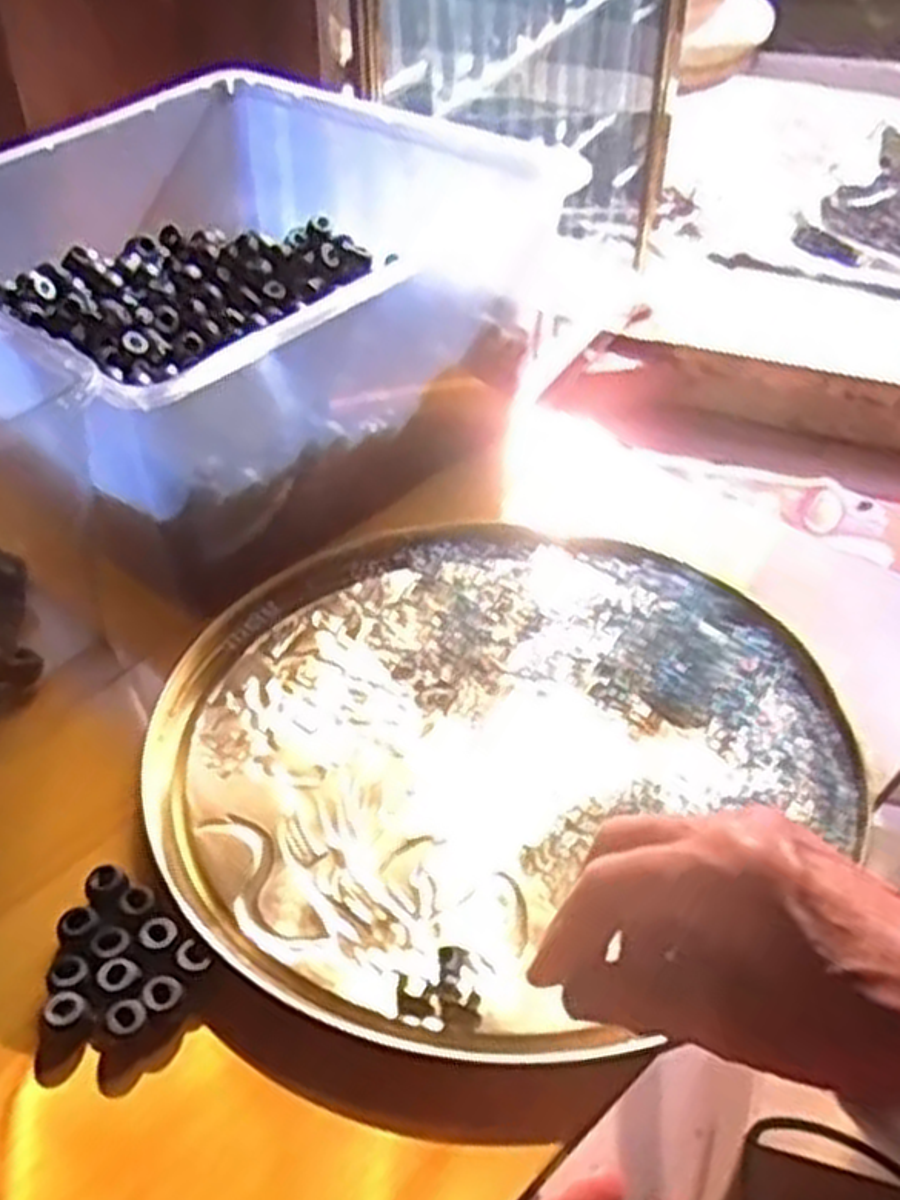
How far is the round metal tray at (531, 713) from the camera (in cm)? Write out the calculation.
Opposite edges: (141, 795), (870, 795)
Physical size ≈ 31.9 cm
Apparent size = 870 - 141 = 729 px
Focal length ≈ 1190 px
Depth = focal length × physical size / apparent size = 1190 × 31.9 / 729 = 52.1 cm
